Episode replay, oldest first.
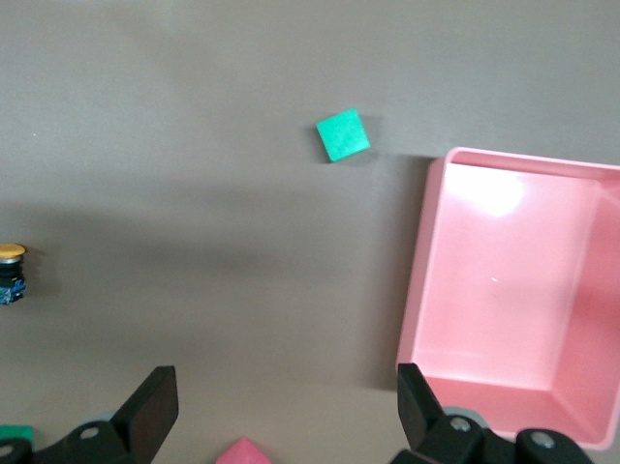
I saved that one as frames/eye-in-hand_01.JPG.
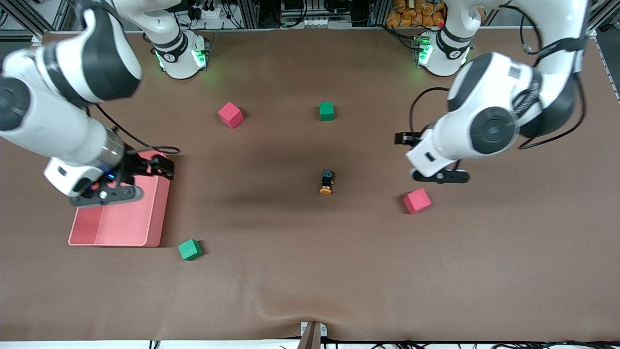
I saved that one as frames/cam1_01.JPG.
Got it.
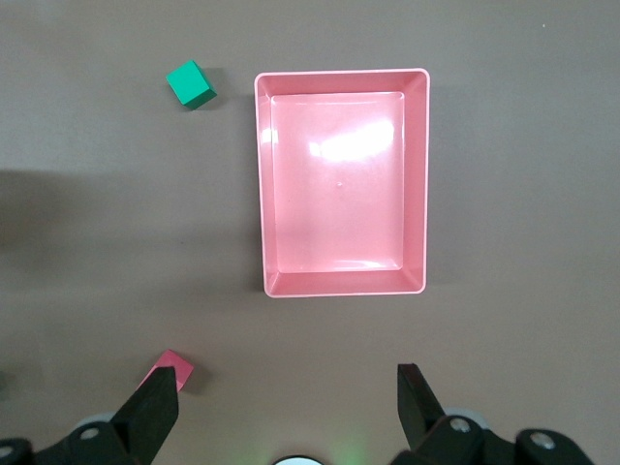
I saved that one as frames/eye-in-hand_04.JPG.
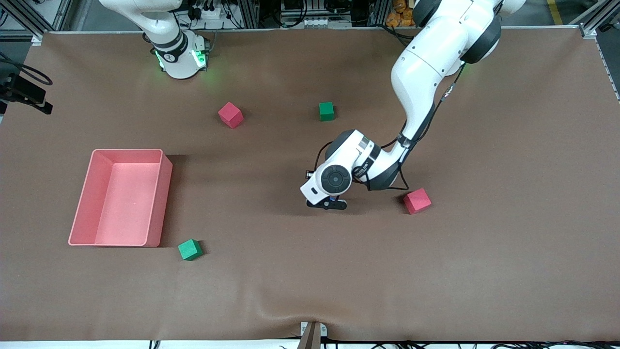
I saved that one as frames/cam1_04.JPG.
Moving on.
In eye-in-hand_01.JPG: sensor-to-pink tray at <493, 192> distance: 0.482 meters.
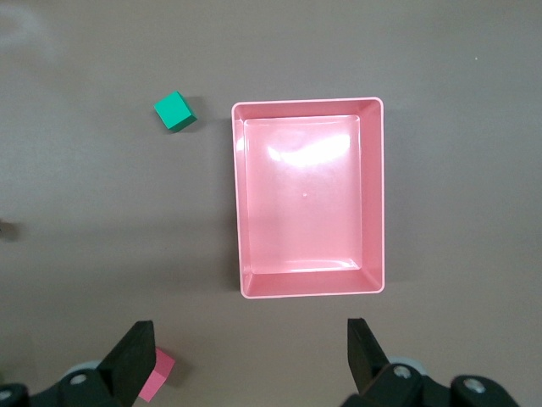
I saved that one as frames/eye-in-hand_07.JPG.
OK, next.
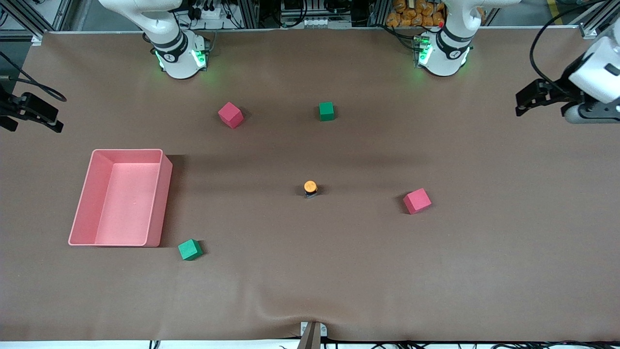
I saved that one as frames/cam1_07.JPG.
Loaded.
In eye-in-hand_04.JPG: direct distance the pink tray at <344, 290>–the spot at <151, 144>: 0.397 meters.
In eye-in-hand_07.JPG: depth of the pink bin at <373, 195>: 0.582 meters.
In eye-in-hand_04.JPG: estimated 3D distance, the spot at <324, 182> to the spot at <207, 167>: 0.198 meters.
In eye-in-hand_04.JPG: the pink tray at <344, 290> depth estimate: 0.583 meters.
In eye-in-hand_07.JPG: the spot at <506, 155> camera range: 0.621 meters.
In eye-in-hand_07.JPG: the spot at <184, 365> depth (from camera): 0.667 meters.
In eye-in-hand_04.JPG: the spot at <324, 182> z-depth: 0.631 meters.
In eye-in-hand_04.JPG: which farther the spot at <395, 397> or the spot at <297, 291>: The spot at <395, 397>.
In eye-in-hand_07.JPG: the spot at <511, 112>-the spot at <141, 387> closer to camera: The spot at <141, 387>.
